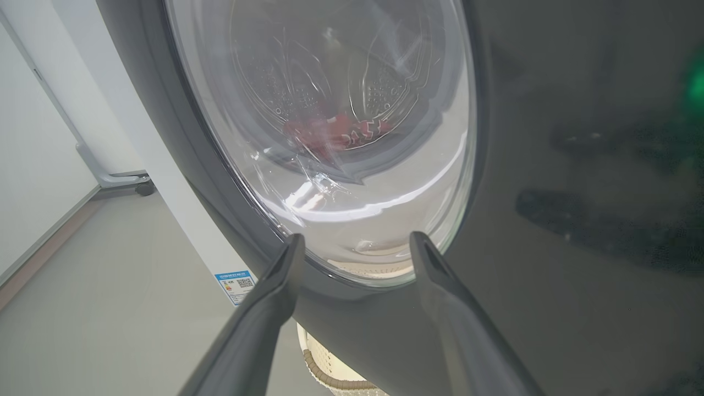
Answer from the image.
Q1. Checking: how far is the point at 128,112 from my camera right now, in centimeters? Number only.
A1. 30.1

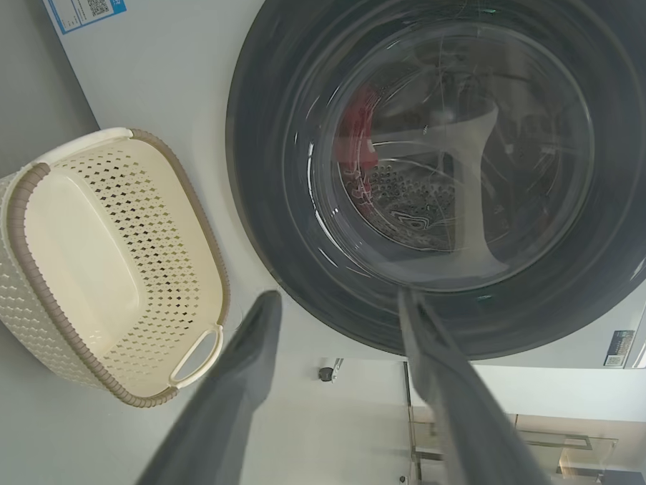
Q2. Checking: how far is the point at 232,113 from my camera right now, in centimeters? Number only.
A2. 33.8

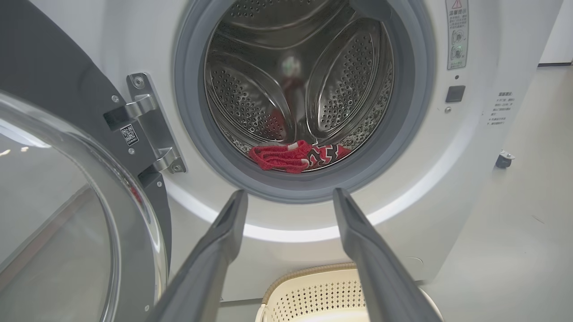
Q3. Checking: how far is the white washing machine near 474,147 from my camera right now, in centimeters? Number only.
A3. 28.8

